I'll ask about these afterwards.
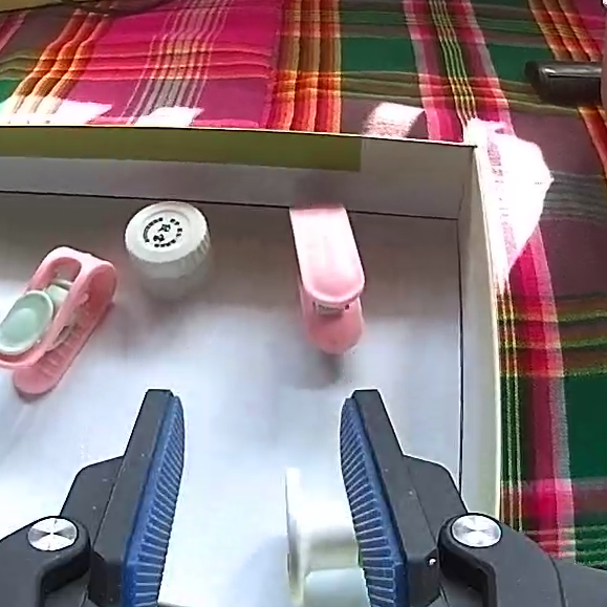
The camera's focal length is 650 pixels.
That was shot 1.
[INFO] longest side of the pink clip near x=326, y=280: 4.6 centimeters
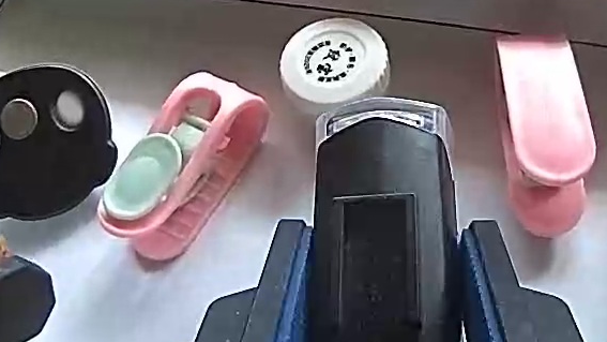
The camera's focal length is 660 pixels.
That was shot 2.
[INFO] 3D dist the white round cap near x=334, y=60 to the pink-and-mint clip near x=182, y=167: 4.5 centimeters
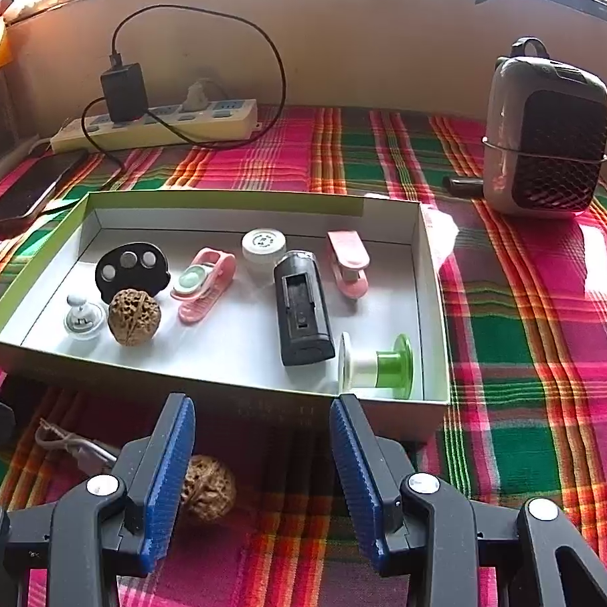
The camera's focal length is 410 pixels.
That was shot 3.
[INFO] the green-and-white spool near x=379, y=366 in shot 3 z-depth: 17.3 centimeters
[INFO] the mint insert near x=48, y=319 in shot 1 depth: 18.2 centimeters
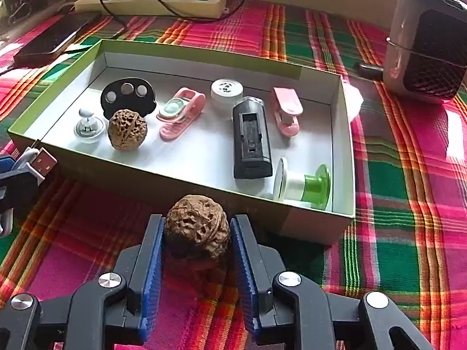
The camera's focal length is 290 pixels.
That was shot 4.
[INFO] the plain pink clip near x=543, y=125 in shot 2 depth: 13.7 centimeters
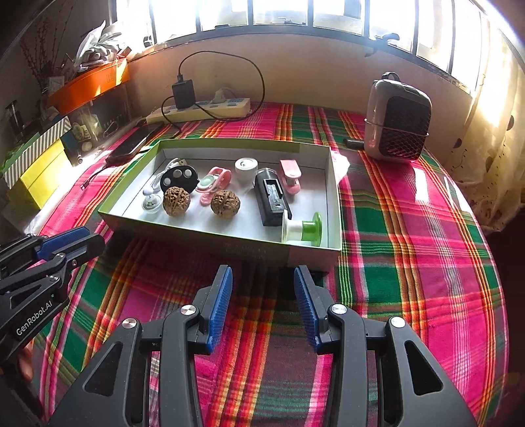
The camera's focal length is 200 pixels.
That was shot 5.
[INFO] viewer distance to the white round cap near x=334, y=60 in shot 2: 16.1 centimeters
